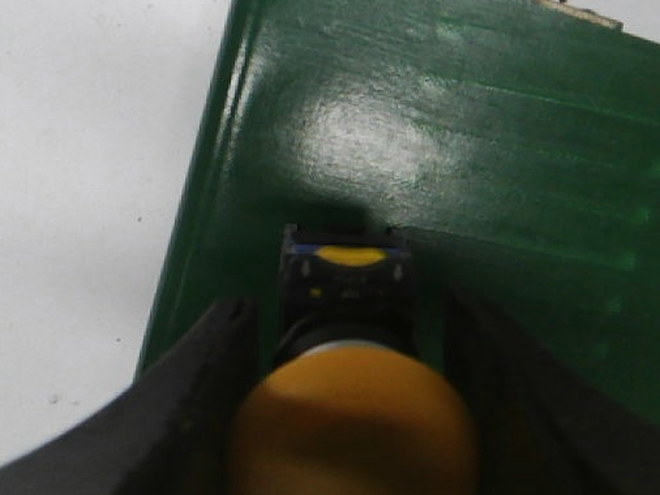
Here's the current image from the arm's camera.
The spot at (x=127, y=48) sits 0.239 m from the camera.
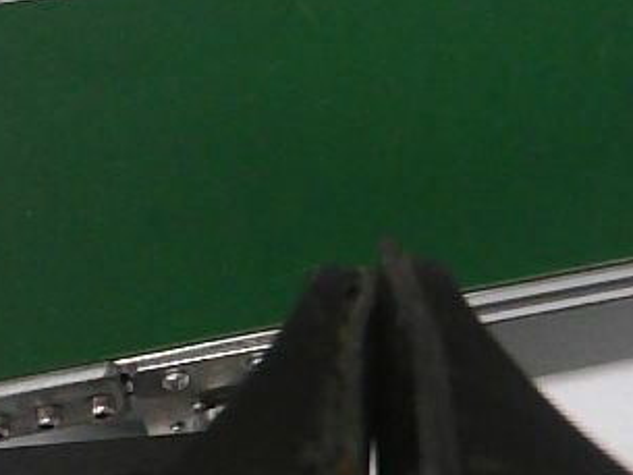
The spot at (x=264, y=65) sits 0.355 m from the camera.
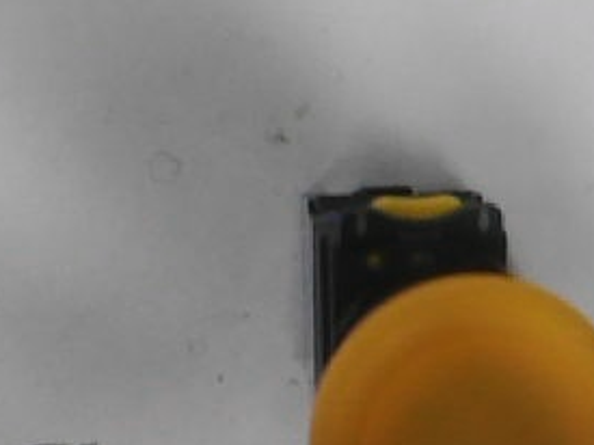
The spot at (x=549, y=305) sits 0.121 m from the camera.
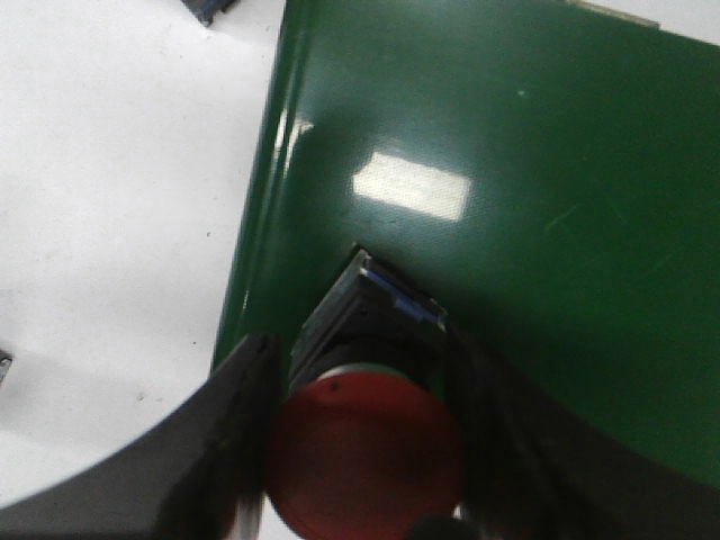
The spot at (x=460, y=318) sits 0.179 m from the camera.
